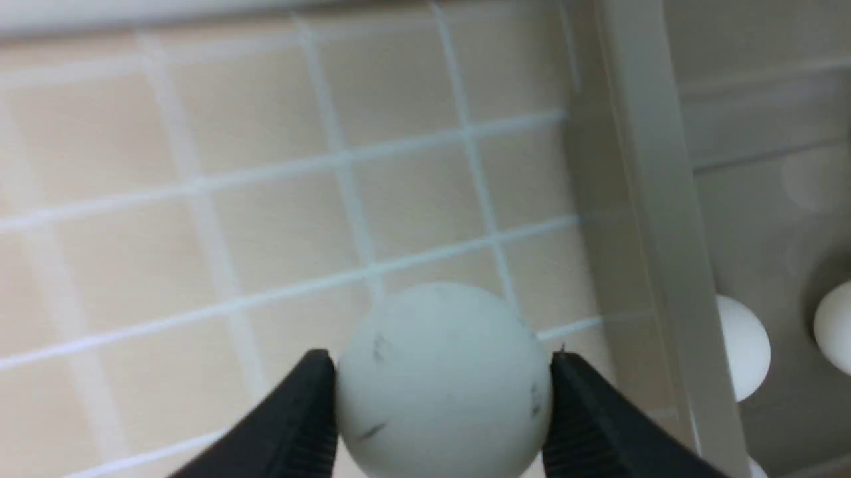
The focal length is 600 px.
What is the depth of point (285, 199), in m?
0.199
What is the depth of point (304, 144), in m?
0.200
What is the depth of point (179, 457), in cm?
19.0
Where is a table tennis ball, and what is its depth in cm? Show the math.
Pixel: (444, 387)
Edge pixels: (337, 380), (550, 380)
Size in pixels = 550 − 337 = 213 px
True size ≈ 3.8 cm
Depth = focal length × true size / size in pixels = 600 × 3.8 / 213 = 10.7 cm
